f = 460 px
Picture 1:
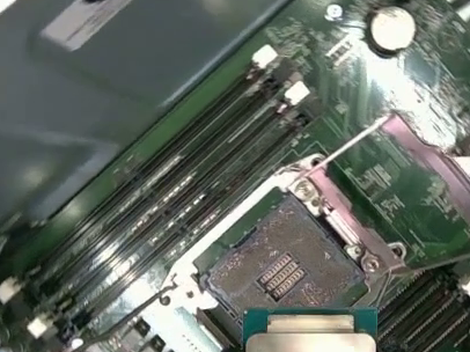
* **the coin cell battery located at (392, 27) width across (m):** 0.023
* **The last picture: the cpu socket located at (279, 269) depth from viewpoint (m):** 0.213
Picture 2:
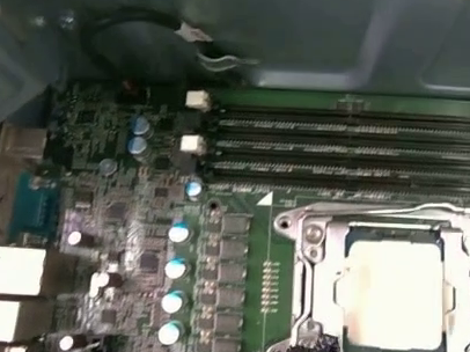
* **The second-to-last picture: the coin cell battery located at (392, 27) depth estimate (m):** 0.207
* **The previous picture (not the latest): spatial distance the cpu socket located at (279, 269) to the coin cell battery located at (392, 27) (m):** 0.122
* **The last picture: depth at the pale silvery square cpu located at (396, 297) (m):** 0.191
